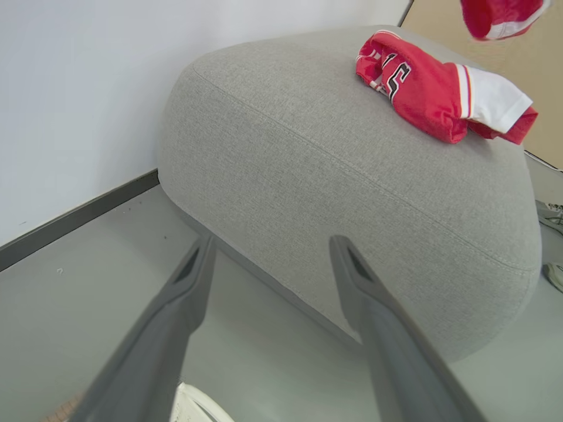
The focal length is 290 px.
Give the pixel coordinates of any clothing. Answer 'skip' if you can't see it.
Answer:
(436,96)
